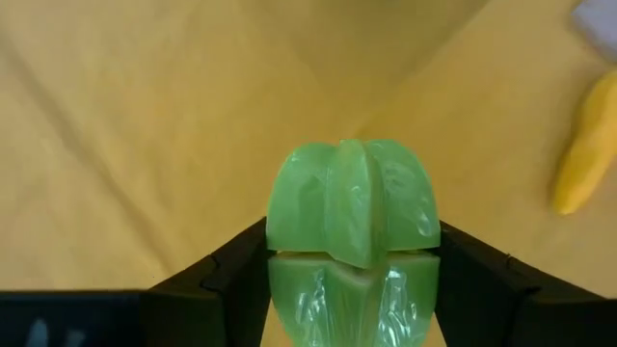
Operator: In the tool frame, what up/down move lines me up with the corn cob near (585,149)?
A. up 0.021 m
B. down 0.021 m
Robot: A
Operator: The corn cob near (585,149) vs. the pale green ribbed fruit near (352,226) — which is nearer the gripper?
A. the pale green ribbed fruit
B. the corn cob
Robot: A
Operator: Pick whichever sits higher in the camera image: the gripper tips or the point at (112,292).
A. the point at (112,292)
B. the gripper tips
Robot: B
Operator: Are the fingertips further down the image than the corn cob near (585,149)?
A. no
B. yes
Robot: B
